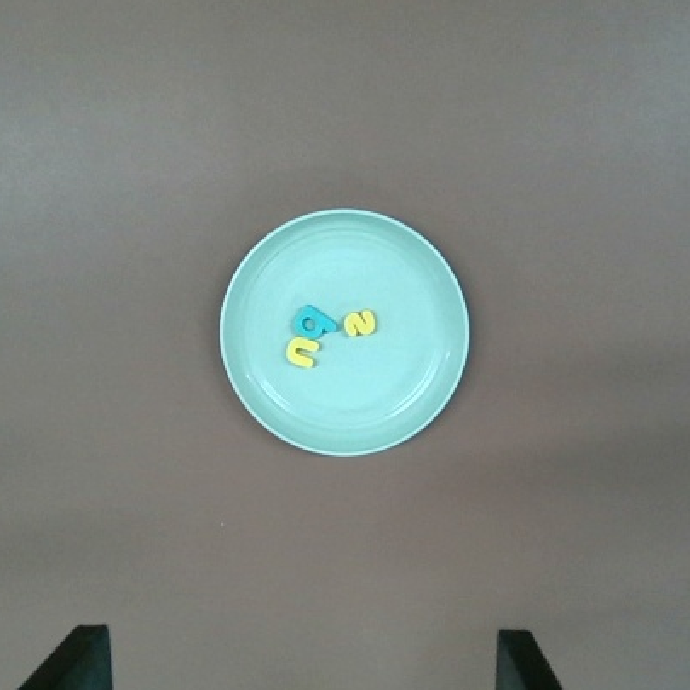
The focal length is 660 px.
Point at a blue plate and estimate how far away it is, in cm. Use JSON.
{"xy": [373, 389], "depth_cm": 55.7}
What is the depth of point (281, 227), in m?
0.505
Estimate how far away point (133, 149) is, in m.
0.512
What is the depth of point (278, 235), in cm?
51.0
